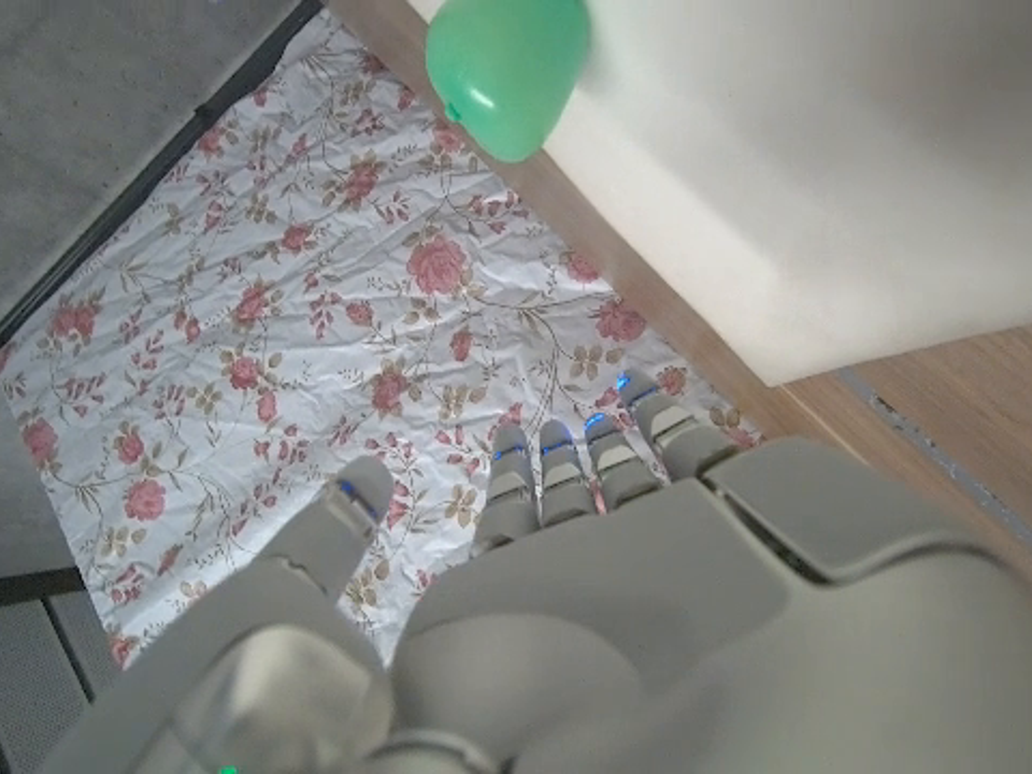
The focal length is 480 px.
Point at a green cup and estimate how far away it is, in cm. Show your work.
Location: (508, 72)
Edges: (431, 81), (575, 81)
Size in pixels = 575 - 431 = 144 px
Physical size ≈ 6.7 cm
Distance = focal length · physical size / size in pixels = 480 · 6.7 / 144 = 22.3 cm
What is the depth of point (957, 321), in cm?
18.4
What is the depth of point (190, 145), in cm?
87.1
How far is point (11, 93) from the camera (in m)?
0.722
